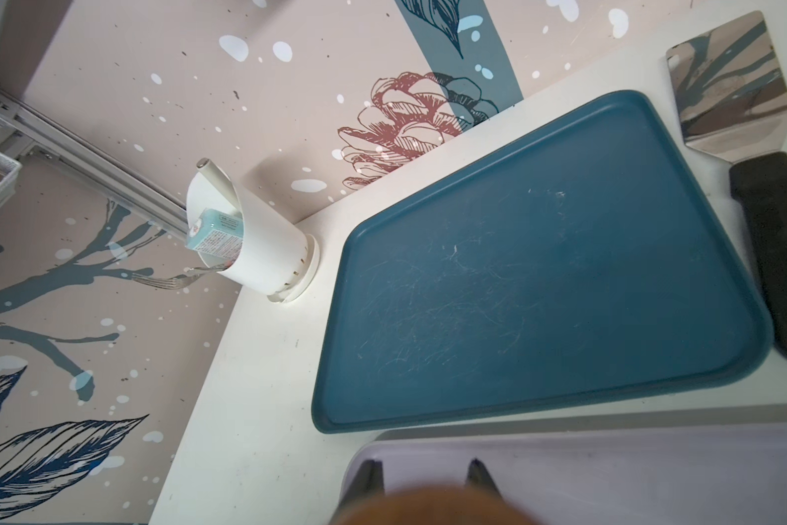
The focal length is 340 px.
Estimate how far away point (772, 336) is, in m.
0.186
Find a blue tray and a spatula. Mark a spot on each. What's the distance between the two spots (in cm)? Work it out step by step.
Blue tray: at (552, 283), depth ≈ 27.8 cm
Spatula: at (734, 105), depth ≈ 26.0 cm
Difference in the image plane ≈ 18.7 cm
Depth difference = 27.8 - 26.0 = 1.8 cm
Distance = sqrt(difference in the image plane^2 + depth difference^2) = sqrt(18.7^2 + 1.8^2) = 18.8 cm
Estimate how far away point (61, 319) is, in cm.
50.3
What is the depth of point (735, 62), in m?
0.276
